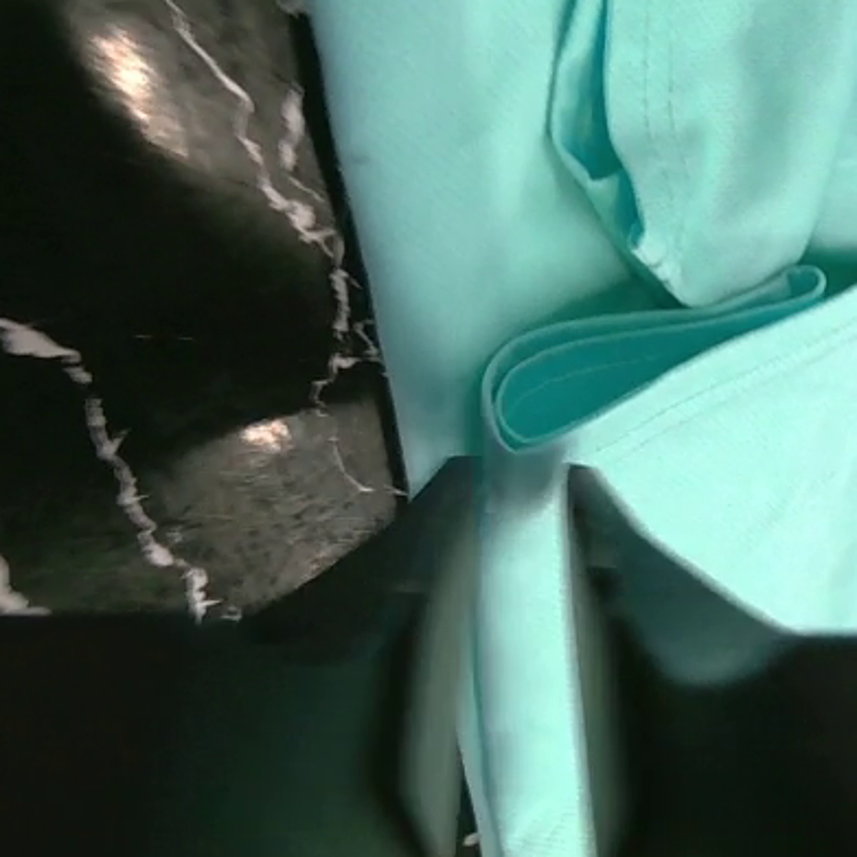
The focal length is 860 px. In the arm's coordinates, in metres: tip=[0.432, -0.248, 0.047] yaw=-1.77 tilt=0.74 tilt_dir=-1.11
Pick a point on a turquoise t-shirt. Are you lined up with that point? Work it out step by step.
Turquoise t-shirt: at (704, 117)
Where the gripper would land if lowered vertically: (505, 472)
Gap right in the image ≈ 0.052 m
Gap up in the image ≈ 0.056 m
Image right, in the arm's axes = (cos(yaw), sin(yaw)) = (cos(-1.77), sin(-1.77)) = (-0.198, -0.980)
Image up, in the arm's axes = (-sin(yaw), cos(yaw)) = (0.980, -0.198)
Move = gap right × image right + gap up × image up = 0.052 × (-0.198, -0.980) + 0.056 × (0.980, -0.198) = (0.045, -0.062) m
Goal = tip + move = (0.432, -0.248) + (0.045, -0.062) = (0.477, -0.310) m
Length of the move = √(0.045² + (-0.062)²) = 0.077 m
Lined up (within 0.02 m)? 0.077 ≥ 0.02, so no
